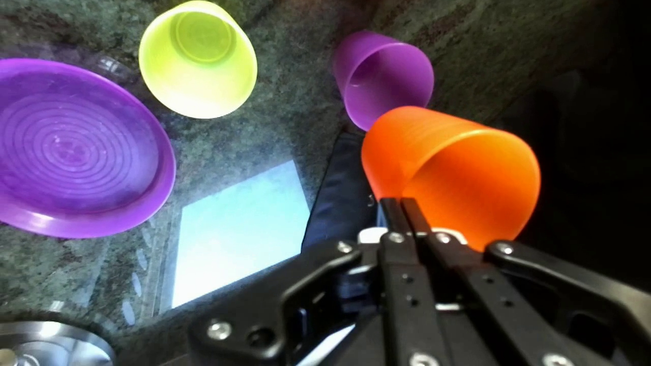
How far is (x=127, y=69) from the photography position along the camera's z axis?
325 mm

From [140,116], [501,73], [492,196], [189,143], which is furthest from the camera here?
[501,73]

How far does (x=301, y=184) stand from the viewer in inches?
17.35

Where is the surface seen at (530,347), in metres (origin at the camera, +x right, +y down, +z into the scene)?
(0.039, 0.031, 0.072)

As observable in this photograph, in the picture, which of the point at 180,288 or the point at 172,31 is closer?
the point at 172,31

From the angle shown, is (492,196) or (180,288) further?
(180,288)

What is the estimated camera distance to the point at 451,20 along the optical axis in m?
0.368

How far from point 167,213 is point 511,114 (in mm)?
419

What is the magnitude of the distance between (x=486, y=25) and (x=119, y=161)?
0.393m

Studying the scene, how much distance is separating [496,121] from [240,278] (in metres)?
0.388

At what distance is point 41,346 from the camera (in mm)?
461

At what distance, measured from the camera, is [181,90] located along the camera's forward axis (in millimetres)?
292

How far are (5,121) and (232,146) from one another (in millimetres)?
191

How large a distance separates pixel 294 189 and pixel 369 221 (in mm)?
119

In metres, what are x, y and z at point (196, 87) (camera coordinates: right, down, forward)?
(-0.109, -0.080, 0.306)

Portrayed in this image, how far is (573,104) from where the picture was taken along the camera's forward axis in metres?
0.439

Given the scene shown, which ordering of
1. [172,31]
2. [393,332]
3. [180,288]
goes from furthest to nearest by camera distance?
[180,288]
[172,31]
[393,332]

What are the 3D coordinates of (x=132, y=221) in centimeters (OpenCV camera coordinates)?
(-20.5, 3.9, 39.2)

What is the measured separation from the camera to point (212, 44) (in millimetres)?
327

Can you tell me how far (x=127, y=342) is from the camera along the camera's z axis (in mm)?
534

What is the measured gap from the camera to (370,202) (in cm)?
48.1

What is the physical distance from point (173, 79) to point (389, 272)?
26.0 cm

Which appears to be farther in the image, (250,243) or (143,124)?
(250,243)
